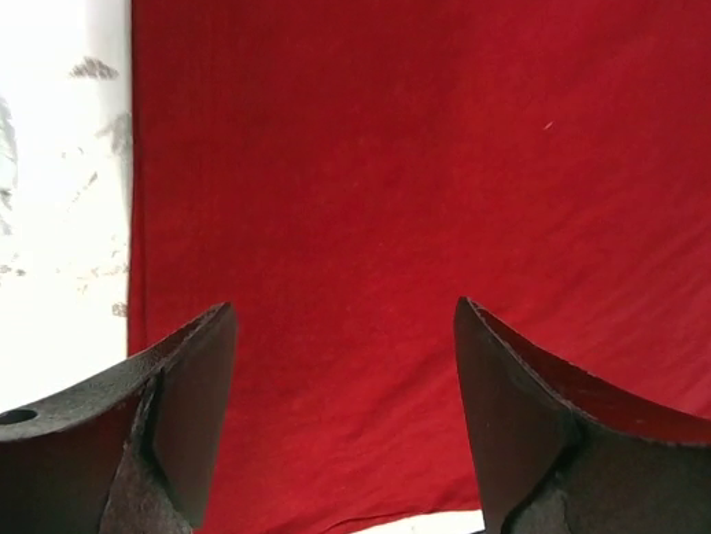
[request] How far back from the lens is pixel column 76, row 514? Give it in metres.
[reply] About 0.06 m.
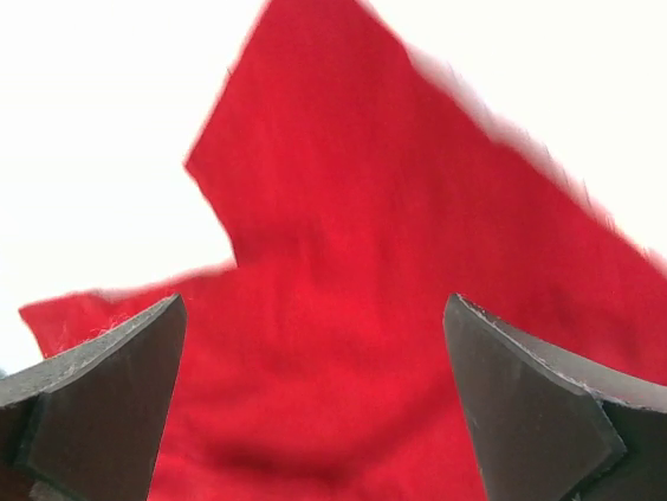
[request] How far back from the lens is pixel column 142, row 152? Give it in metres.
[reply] About 0.39 m.
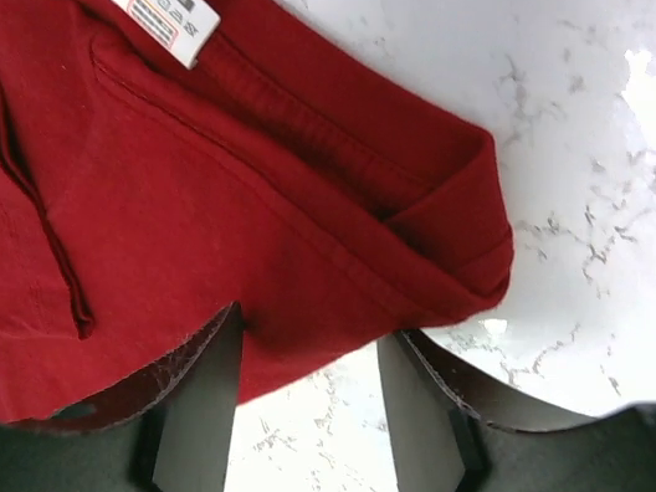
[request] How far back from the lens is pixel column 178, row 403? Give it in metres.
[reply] About 0.08 m.
